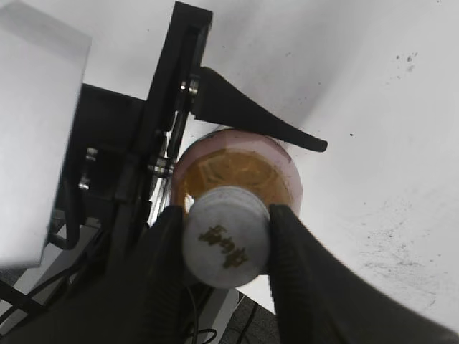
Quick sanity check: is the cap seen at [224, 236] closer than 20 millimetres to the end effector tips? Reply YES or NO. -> YES.
